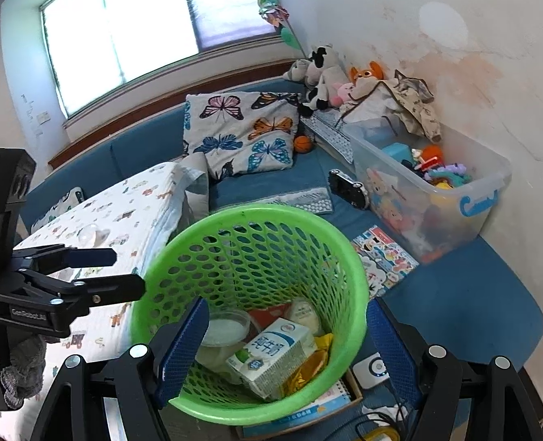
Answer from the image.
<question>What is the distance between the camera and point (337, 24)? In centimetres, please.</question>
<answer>roughly 92 cm</answer>
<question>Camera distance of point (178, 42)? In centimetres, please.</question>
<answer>roughly 155 cm</answer>
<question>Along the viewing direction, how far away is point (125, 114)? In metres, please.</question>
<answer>roughly 1.36 m</answer>
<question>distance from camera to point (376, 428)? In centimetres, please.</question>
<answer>roughly 29 cm</answer>
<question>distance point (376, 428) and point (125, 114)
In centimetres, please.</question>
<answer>roughly 190 cm</answer>
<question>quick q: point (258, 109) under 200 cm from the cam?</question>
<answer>yep</answer>
